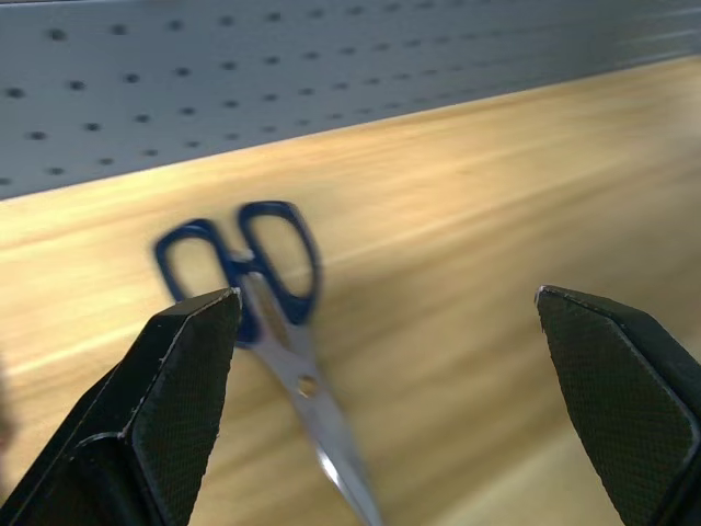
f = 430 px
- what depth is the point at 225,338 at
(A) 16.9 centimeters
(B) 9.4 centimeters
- B
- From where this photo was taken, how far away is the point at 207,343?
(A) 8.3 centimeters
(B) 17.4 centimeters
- A
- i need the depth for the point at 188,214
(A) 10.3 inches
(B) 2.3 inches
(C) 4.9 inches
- A
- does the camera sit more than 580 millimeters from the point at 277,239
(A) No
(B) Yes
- A
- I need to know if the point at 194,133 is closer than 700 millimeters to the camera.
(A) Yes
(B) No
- A
